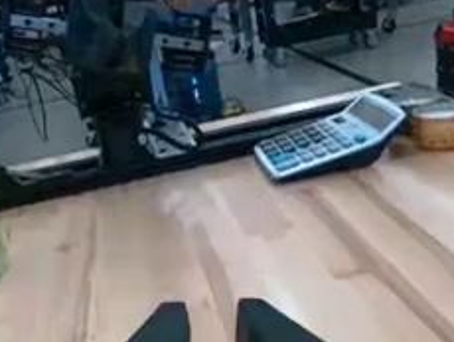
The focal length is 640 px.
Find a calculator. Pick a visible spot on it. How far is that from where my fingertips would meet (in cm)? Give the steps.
Where the fingertips would meet: at (218, 335), depth ≈ 10.9 cm
Calculator: at (338, 143), depth ≈ 65.0 cm
Forward = object depth − fingertip depth = 65.0 − 10.9 = 54.1 cm
Right of the fingertips ≈ 17.4 cm
Down from the fingertips ≈ -10.2 cm
Distance = √(forward² + right² + down²) = √(54.1² + 17.4² + (-10.2)²) = 57.7 cm
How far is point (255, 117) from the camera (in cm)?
87.2
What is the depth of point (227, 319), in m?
0.434
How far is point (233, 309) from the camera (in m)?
0.444
